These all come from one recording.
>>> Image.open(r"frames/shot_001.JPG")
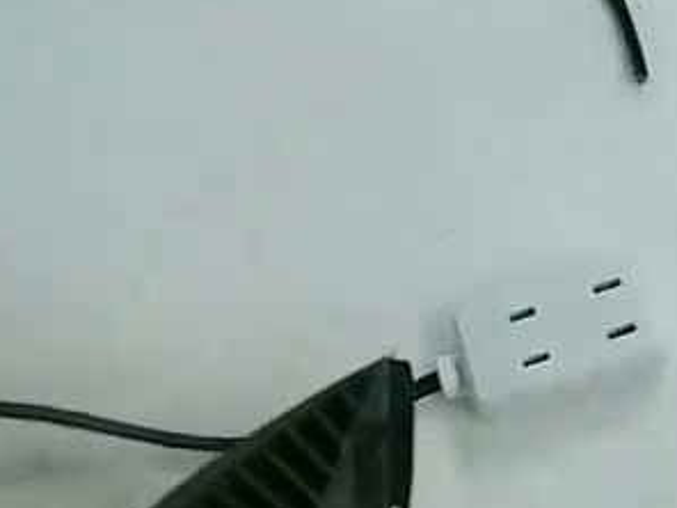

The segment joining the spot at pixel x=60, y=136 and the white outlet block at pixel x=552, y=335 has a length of 17.6 cm.
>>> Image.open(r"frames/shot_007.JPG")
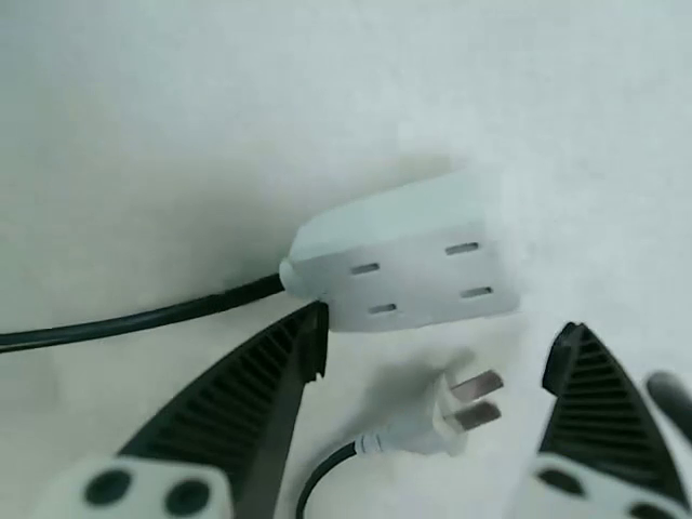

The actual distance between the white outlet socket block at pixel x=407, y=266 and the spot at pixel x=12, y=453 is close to 16.3 cm.
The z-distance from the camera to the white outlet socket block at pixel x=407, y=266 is 10.8 cm.
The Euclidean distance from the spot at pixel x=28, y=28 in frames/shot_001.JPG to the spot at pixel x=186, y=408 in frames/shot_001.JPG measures 15.2 cm.
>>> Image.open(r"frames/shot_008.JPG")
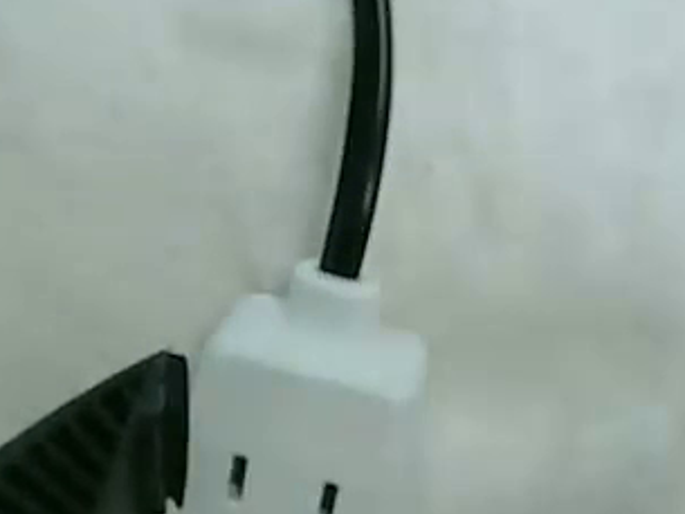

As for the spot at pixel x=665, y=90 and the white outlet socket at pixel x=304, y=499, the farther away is the white outlet socket at pixel x=304, y=499.
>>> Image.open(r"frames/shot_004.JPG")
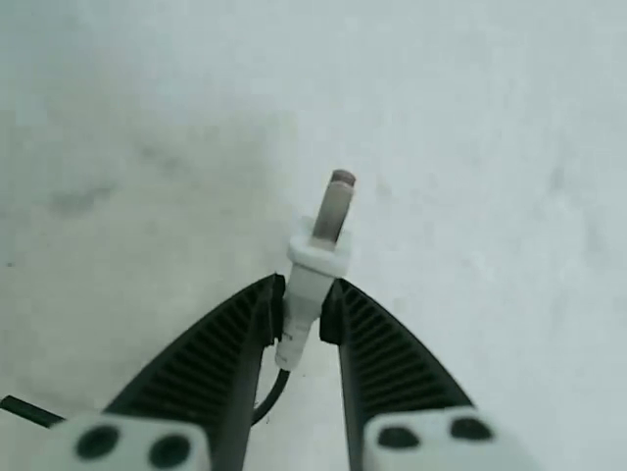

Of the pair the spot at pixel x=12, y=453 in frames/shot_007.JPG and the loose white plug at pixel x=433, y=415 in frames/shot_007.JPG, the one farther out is the spot at pixel x=12, y=453 in frames/shot_007.JPG.
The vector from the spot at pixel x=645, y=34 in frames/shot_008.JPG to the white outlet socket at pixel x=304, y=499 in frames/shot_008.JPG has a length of 7.9 cm.
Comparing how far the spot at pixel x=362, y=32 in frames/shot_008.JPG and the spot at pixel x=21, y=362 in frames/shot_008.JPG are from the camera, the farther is the spot at pixel x=21, y=362 in frames/shot_008.JPG.
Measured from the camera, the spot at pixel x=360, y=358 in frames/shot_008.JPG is 14.6 cm away.
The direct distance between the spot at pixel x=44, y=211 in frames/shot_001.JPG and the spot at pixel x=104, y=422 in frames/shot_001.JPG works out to 7.6 cm.
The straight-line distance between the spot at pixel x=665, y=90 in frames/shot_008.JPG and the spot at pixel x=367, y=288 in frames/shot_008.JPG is 4.7 cm.
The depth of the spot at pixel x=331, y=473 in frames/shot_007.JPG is 17.4 cm.
